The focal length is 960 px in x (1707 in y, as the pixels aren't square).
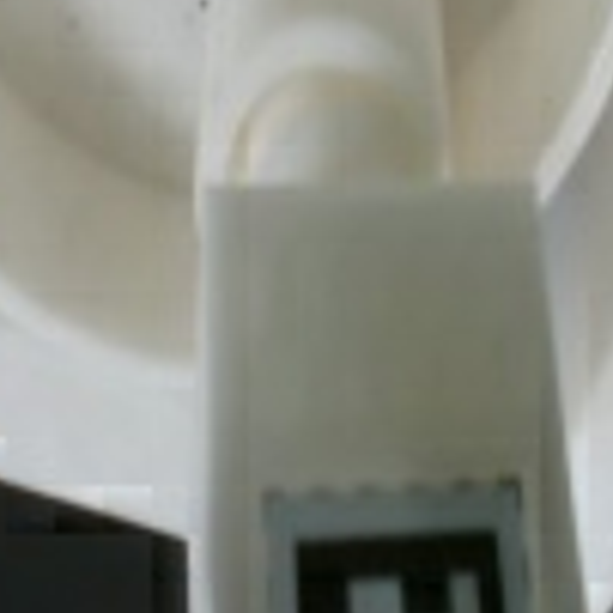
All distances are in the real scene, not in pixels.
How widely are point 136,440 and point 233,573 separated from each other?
0.191 feet

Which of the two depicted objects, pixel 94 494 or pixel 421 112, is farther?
pixel 94 494

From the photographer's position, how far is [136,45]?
138mm

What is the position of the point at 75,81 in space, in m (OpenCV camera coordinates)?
(-0.033, -0.018, 0.139)

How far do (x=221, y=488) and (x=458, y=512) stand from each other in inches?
0.92

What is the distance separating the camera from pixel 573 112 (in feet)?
0.40

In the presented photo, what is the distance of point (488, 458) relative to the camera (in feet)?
0.32

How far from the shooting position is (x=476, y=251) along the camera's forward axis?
0.332 feet

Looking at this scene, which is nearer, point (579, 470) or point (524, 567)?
point (524, 567)

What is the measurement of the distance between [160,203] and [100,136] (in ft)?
0.03

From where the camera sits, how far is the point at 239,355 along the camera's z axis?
0.10 meters

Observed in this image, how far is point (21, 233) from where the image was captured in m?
0.14

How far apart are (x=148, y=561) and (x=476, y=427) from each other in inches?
4.98

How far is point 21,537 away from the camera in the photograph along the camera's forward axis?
20.7 centimetres

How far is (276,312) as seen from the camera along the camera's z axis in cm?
9.7

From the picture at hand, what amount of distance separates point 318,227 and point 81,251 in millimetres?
51

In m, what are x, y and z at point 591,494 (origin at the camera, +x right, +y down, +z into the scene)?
(0.043, 0.016, 0.144)

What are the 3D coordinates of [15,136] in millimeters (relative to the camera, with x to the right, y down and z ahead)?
(-42, -14, 138)

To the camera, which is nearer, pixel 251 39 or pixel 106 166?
pixel 251 39

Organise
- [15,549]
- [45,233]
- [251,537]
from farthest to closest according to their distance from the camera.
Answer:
[15,549]
[45,233]
[251,537]

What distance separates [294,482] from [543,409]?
0.03 meters

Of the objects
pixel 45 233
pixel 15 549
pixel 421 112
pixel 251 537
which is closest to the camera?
pixel 251 537

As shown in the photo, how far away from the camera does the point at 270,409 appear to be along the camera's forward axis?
9.4 centimetres
